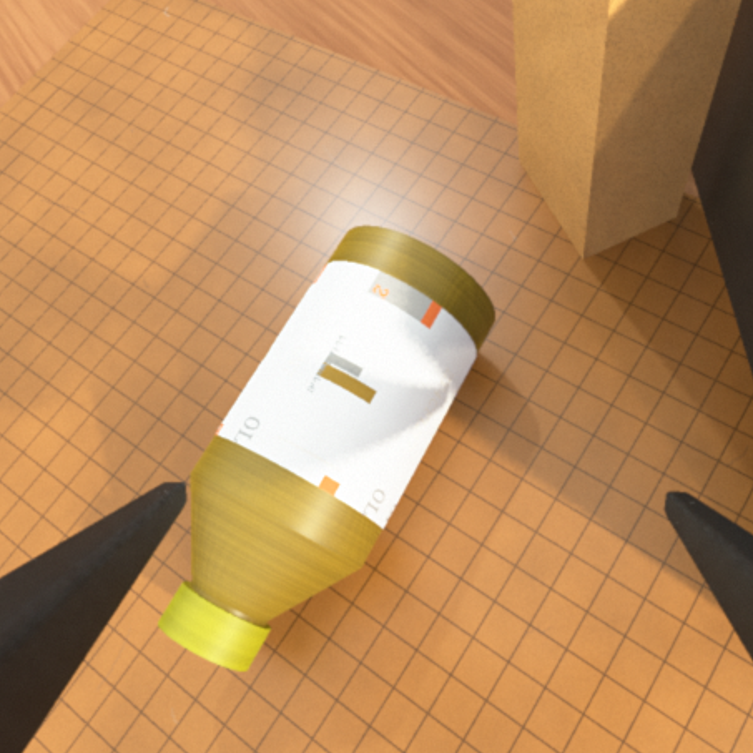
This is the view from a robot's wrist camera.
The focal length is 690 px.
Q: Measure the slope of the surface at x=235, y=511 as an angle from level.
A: Approximately 33°
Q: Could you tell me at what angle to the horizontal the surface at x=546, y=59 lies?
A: Approximately 90°
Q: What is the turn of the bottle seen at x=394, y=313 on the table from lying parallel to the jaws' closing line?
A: Approximately 63°
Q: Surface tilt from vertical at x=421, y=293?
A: Approximately 62°
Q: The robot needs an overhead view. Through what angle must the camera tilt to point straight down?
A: Approximately 27°
